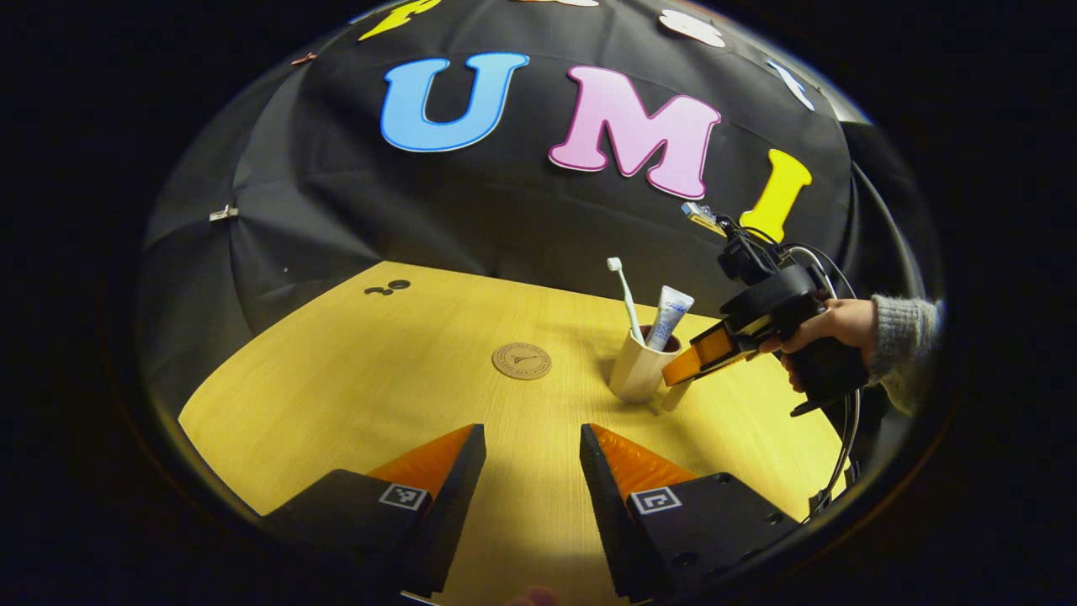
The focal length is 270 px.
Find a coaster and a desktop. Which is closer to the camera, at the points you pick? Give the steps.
Coaster: pixel (522, 360), depth ~ 40.4 cm
Desktop: pixel (337, 379), depth ~ 27.9 cm
Depths: 27.9 < 40.4
Answer: desktop
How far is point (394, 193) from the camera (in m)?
0.517
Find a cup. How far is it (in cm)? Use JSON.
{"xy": [635, 371], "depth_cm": 33.0}
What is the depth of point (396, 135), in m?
0.407
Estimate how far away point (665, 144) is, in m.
0.407
